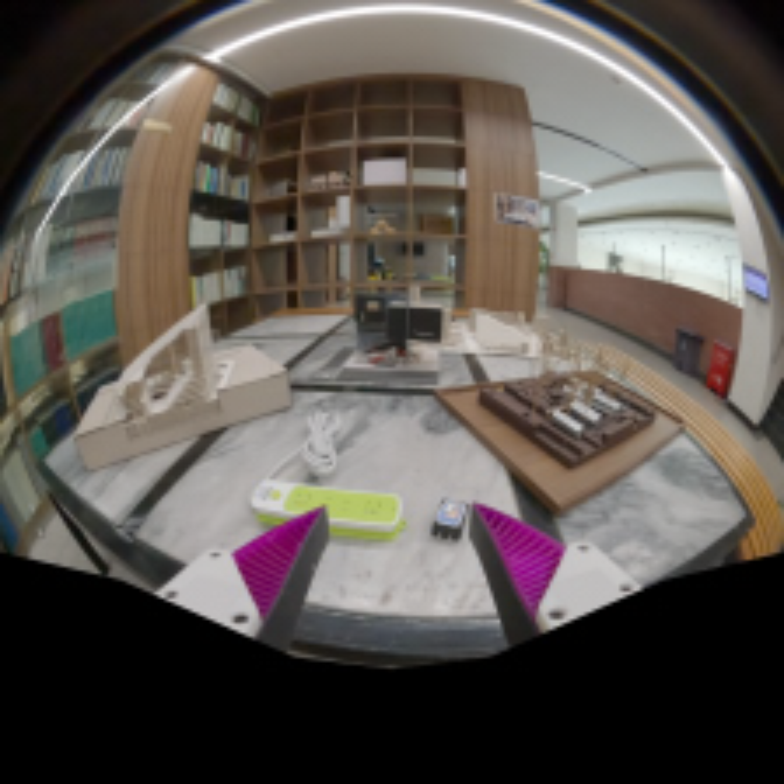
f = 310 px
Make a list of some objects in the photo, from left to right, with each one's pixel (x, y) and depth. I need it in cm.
beige architectural model: [180, 386], 51.2 cm
green white power strip: [351, 512], 35.1 cm
black box: [372, 309], 98.7 cm
black box: [404, 320], 83.8 cm
beige architectural model: [488, 330], 123.0 cm
brown wooden board: [540, 474], 44.1 cm
brown architectural model: [575, 418], 54.0 cm

